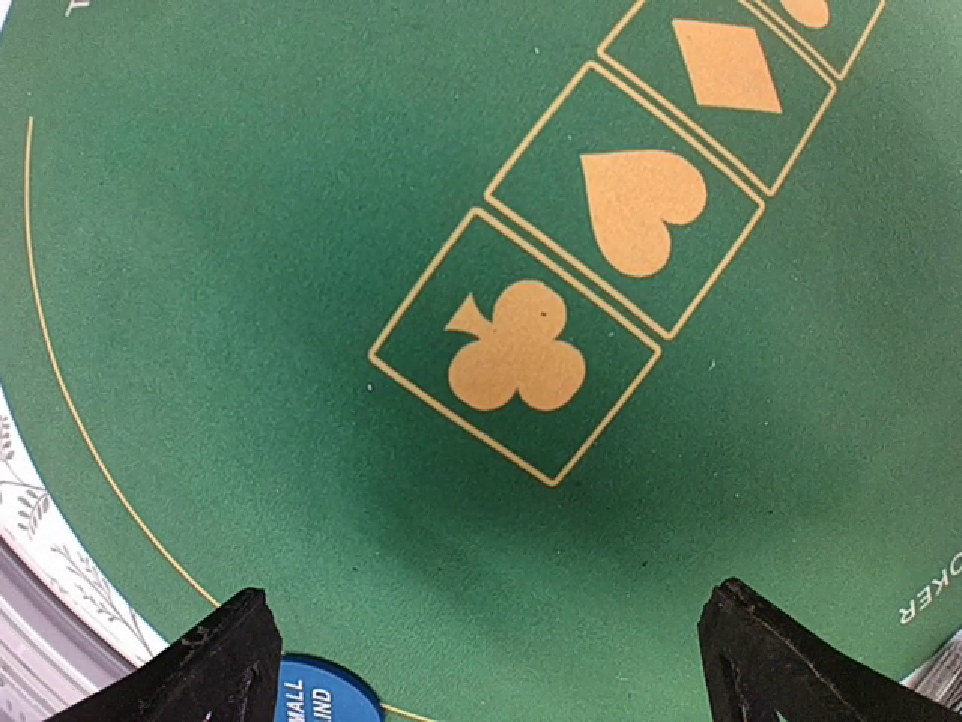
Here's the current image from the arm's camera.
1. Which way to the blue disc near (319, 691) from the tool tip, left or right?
Left
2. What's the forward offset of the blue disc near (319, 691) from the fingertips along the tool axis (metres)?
Approximately 0.014 m
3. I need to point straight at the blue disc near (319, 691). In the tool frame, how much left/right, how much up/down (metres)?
Left: 0.053 m, then down: 0.065 m
